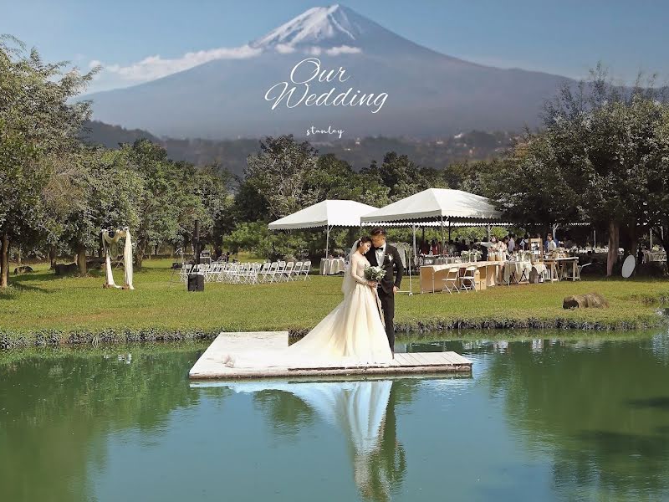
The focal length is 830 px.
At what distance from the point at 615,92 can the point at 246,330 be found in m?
18.3

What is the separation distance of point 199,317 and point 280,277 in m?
11.6

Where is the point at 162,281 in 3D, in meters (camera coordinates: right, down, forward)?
(-5.92, 1.05, 28.67)

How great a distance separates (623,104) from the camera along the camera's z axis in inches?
1028

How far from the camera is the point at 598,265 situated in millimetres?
28070

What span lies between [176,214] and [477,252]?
22.4 meters

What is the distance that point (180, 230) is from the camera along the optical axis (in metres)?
44.6

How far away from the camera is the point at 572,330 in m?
13.9

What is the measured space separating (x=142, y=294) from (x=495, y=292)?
9.09m

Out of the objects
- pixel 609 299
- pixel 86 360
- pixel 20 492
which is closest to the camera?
pixel 20 492

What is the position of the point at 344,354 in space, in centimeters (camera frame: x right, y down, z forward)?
(13, 134, 1078)

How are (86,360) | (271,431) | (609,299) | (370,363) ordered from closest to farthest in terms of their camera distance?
(271,431) < (370,363) < (86,360) < (609,299)

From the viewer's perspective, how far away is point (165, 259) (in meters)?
56.8

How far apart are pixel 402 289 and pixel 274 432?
48.2 ft

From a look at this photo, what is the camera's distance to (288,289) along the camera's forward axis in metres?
22.6

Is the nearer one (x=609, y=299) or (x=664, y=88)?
(x=609, y=299)

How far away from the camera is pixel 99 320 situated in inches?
596

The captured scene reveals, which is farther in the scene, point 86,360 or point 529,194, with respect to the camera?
point 529,194

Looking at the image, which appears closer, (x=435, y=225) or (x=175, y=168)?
(x=435, y=225)

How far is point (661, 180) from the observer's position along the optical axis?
24.0m

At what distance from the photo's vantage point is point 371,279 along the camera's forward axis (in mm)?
10456

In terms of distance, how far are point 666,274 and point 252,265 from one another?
1323 centimetres

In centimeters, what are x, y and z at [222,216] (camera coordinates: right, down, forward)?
(-704, -219, 5249)
